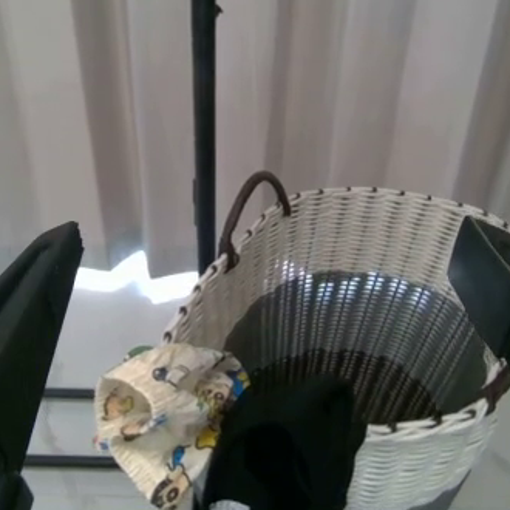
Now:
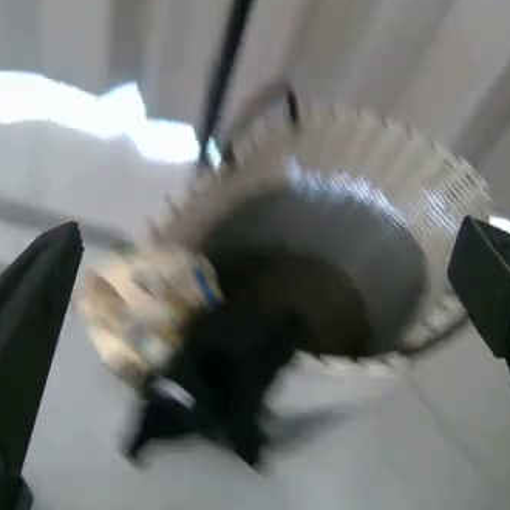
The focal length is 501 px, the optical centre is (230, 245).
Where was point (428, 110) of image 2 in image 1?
[414, 184]
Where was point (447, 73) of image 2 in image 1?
[419, 145]
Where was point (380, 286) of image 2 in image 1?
[430, 361]
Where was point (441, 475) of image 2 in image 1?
out of view
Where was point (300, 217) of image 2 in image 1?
[321, 308]
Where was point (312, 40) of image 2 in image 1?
[284, 151]
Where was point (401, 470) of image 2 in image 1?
out of view
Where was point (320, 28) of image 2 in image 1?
[288, 138]
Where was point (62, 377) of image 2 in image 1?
out of view
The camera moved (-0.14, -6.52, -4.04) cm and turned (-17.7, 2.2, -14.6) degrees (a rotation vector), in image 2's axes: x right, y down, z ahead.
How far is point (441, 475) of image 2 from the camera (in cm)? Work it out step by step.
Match in image 1: out of view, so can't triangulate
Depth by eye ≈ 89.9 cm
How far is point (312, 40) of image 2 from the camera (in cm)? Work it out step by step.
Match in image 1: (284, 151)
Lens distortion: small
Without the rotation = (284, 151) rotated by (17.7, -2.2, 14.6) degrees = (315, -5)
Parallax in y = -5 - 40 = -45 px
Pixels from centre = -5 - 245 = -250 px
Depth = (focal length × move down - pixels from centre × move ahead) / parallax = (501 × (-6.52) - (-250) × (-4.04)) / (-45) = (-3266.52 - 1010) / (-45) = -4276.52 / (-45) = 95.0 cm
